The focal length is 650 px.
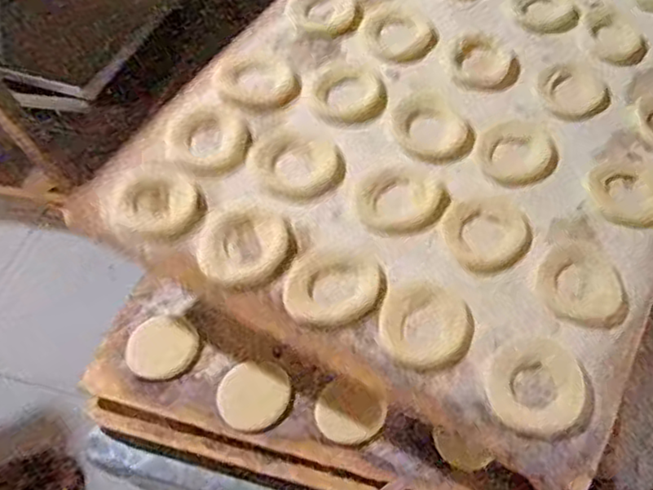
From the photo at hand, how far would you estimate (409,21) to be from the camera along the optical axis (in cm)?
60.6

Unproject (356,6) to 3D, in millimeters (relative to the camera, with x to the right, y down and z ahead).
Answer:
(31, -231, 621)

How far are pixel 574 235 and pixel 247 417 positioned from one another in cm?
29.3

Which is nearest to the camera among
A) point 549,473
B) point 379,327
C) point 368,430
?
point 549,473

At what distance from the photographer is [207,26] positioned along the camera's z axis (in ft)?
6.69

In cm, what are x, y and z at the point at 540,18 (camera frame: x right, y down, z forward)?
(20.6, -22.0, 58.9)

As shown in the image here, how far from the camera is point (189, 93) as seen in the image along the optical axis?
58.1cm

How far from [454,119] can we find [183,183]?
22.4 cm

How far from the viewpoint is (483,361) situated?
1.461 feet

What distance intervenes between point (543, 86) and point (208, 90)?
29.0cm

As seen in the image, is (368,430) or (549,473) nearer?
(549,473)

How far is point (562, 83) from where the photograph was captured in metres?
0.55

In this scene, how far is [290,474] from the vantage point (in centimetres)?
53.5

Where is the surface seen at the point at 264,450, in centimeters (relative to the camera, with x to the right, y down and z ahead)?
(-4.2, 15.7, 53.8)

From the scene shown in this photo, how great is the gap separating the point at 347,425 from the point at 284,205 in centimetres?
17.7

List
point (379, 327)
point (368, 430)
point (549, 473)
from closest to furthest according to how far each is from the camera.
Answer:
point (549, 473) → point (379, 327) → point (368, 430)

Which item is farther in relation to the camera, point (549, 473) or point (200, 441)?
point (200, 441)

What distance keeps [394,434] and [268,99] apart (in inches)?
11.59

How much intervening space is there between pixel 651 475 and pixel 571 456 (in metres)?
0.15

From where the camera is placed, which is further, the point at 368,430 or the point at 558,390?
the point at 368,430

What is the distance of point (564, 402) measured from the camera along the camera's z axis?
0.42 meters

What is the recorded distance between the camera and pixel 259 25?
620 millimetres

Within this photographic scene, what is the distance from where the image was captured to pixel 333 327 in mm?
470
